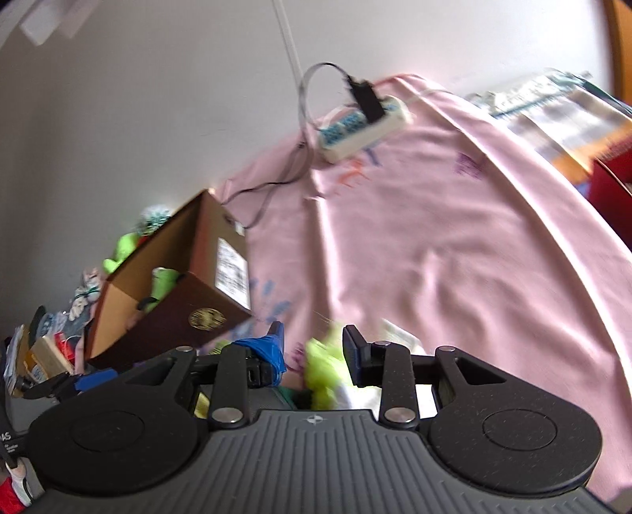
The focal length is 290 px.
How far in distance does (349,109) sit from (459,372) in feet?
1.982

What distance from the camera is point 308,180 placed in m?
0.498

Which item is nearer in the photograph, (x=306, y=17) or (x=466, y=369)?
(x=466, y=369)

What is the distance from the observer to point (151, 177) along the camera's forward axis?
2.188ft

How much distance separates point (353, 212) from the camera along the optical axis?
1.290 feet

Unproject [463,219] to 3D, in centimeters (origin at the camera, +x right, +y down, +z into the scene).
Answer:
(16.1, -4.1, 28.9)

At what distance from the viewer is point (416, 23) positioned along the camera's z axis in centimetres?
49.1

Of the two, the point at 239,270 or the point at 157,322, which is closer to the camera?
the point at 157,322

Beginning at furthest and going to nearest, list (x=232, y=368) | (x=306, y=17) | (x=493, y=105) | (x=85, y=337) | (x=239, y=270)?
(x=85, y=337), (x=493, y=105), (x=306, y=17), (x=239, y=270), (x=232, y=368)

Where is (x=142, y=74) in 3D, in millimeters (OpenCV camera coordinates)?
(-387, -411, 484)

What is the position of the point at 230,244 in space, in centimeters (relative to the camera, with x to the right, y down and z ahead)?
(-12.5, -1.8, 43.0)

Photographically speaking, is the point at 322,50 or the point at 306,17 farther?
the point at 322,50

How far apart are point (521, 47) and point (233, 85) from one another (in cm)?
79.2

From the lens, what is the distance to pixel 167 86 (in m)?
0.522

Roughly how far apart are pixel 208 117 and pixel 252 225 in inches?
12.17

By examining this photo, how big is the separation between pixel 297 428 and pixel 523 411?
0.169 ft

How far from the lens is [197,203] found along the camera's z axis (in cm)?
46.6

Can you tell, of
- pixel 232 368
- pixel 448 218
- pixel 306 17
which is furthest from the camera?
pixel 306 17

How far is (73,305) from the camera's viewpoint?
2.619 feet

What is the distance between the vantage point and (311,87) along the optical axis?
59.0cm

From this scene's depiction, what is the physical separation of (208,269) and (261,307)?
0.088 metres

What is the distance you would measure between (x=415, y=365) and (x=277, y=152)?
2.099 feet

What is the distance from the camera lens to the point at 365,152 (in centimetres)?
46.2
